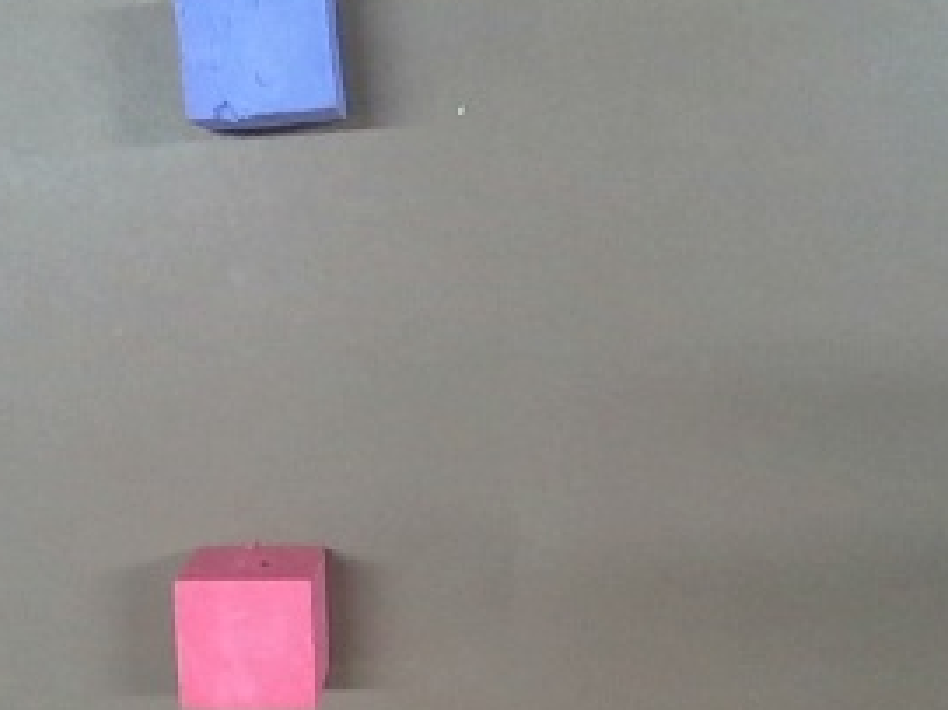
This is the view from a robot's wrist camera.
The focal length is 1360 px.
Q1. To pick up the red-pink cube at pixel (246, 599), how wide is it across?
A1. 6.5cm

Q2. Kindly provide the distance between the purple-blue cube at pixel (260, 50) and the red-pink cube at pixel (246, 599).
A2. 22.7cm

